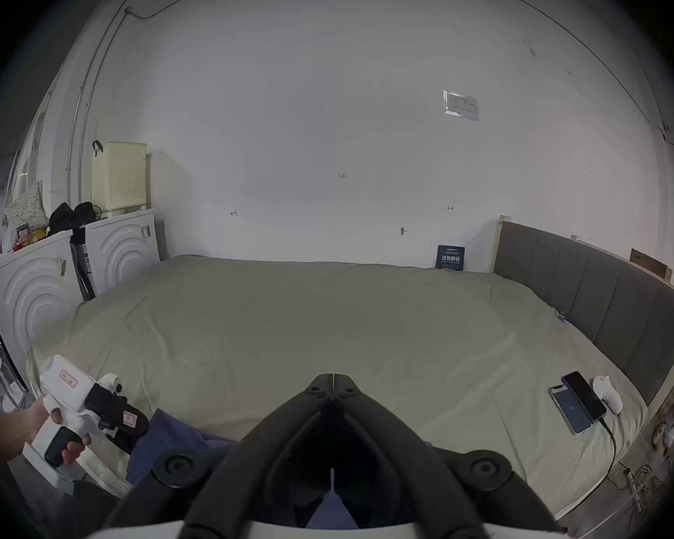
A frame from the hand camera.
Depth-wise, which is further back, point (422, 331) or point (363, 259)?
(A) point (422, 331) (B) point (363, 259)
Answer:
B
depth check: point (287, 235) vs point (265, 319), which is farther
(A) point (265, 319) (B) point (287, 235)
Answer:
B
Looking at this photo, what's the depth of point (353, 196)?
(A) 1694 millimetres (B) 517 millimetres (C) 1140 millimetres (D) 767 millimetres
Answer:
C
